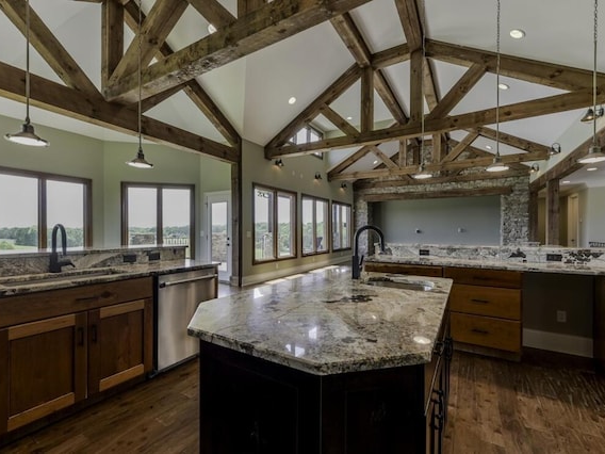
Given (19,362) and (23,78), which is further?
(23,78)

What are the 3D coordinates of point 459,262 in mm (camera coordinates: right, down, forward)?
(1615, 368, 3219)

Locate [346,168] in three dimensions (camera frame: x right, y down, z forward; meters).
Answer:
(1.42, -1.88, 10.05)

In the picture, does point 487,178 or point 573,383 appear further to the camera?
point 487,178

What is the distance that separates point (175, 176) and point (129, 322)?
232 inches

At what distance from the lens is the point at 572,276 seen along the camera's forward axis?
3.10 meters

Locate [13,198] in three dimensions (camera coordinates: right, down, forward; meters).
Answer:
(-5.38, -0.52, 5.67)

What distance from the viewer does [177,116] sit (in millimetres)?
6516

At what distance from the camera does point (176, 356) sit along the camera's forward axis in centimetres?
275

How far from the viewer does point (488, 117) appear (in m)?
4.70

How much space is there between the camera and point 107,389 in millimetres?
2240

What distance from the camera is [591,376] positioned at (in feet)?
8.82

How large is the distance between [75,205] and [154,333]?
5.75m

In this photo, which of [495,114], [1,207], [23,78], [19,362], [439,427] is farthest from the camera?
[1,207]

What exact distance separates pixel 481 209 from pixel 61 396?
12.1 metres

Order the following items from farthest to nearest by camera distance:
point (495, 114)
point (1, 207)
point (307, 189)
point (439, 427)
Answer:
point (307, 189), point (1, 207), point (495, 114), point (439, 427)

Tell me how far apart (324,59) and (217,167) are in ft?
11.8

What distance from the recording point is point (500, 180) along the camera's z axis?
9872mm

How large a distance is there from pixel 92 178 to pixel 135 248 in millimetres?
5128

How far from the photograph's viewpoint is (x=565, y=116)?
5.38 metres

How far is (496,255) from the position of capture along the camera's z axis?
348 cm

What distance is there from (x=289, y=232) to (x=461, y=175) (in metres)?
6.01

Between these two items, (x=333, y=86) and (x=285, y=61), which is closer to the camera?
(x=285, y=61)
